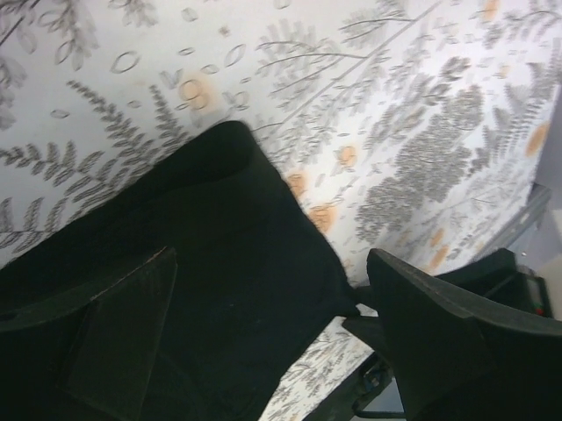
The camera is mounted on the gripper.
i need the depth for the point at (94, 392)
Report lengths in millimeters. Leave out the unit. 84
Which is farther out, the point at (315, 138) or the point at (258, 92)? point at (315, 138)
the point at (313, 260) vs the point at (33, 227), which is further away point at (313, 260)
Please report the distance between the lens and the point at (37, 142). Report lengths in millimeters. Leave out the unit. 120
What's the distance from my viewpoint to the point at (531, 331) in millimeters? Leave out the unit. 58
